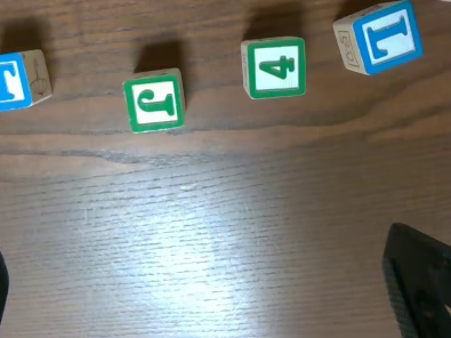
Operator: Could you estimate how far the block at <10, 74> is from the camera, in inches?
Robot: I'd estimate 8.0 inches.
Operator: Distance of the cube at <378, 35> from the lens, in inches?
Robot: I'd estimate 7.4 inches.
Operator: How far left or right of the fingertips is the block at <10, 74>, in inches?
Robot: My estimate is 3.8 inches to the left.
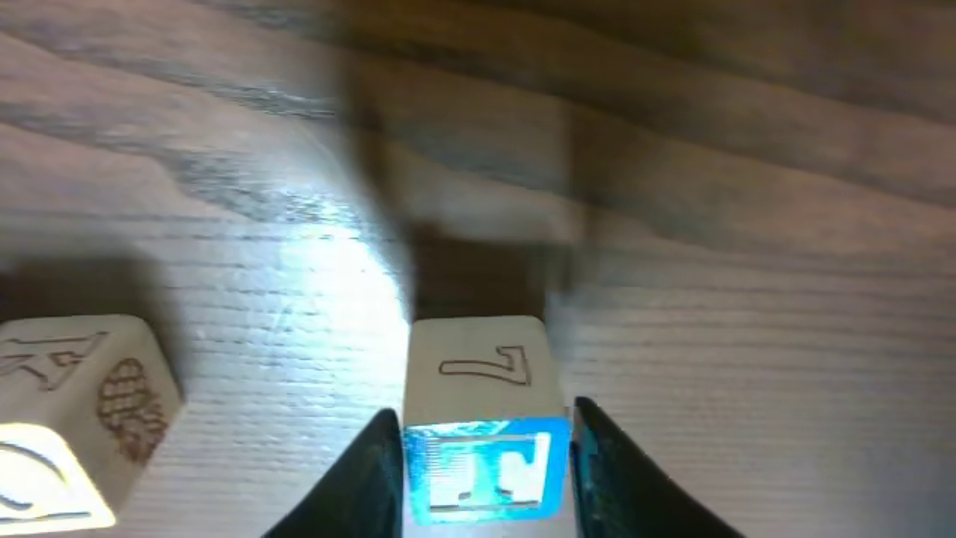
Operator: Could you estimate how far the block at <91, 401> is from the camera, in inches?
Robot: I'd estimate 3.5 inches.
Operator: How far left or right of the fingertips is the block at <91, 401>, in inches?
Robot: My estimate is 2.8 inches to the left.
